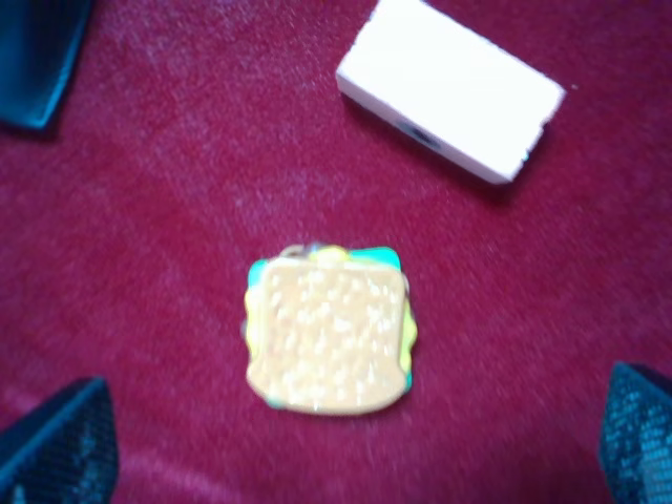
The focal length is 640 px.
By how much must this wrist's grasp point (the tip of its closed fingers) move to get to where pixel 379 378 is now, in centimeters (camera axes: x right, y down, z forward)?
(1.1, 1.2, 9.4)

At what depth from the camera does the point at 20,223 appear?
235 millimetres

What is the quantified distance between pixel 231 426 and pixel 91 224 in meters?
0.091

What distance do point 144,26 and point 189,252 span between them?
0.267 ft

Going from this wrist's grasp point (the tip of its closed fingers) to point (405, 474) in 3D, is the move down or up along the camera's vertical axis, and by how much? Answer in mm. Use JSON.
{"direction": "down", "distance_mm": 53}

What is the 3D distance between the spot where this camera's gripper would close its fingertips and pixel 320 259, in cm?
9.4

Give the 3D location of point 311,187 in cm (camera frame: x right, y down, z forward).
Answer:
(-1.0, -2.4, 23.2)

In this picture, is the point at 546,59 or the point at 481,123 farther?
the point at 546,59

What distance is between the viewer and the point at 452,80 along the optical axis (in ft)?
0.661

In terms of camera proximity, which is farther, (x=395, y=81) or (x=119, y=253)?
(x=119, y=253)

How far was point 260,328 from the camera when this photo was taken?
21.1 centimetres

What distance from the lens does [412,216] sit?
0.232 m

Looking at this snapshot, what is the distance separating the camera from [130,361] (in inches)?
9.44

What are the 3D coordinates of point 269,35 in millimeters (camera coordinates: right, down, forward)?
(-24, -77, 228)

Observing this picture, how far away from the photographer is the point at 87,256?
236 millimetres

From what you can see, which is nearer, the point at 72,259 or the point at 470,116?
the point at 470,116

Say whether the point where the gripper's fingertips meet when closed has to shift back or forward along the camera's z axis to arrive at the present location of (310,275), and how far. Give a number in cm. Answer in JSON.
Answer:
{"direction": "forward", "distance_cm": 8.8}

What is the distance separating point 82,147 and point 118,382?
0.287 ft

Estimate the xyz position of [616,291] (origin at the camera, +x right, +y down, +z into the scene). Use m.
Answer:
(0.101, 0.014, 0.233)

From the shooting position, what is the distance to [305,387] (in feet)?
0.702

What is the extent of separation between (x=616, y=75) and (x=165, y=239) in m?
0.172

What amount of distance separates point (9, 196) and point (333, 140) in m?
0.119

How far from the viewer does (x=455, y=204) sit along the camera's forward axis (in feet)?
0.760

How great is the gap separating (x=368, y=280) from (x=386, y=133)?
5.6 centimetres

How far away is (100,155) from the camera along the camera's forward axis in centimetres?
23.2
